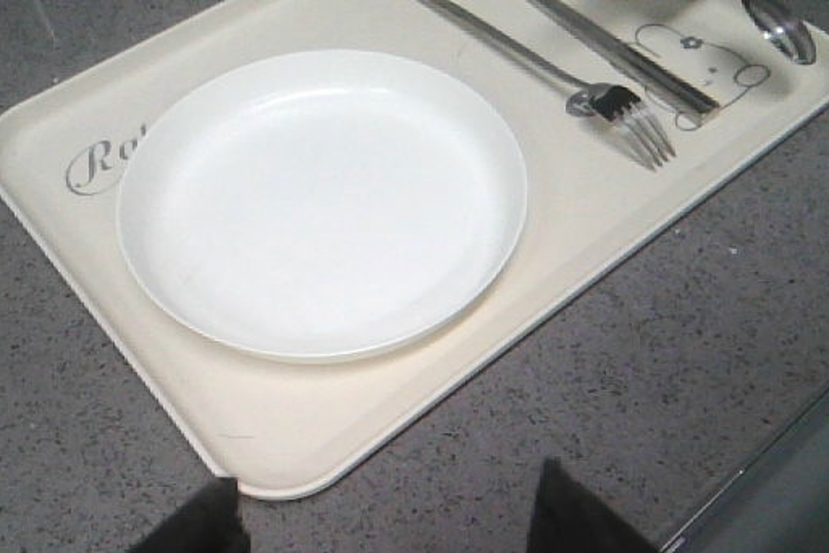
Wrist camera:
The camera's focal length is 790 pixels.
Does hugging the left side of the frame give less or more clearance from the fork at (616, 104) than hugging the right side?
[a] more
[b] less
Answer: a
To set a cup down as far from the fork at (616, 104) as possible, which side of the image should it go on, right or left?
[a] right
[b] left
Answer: b
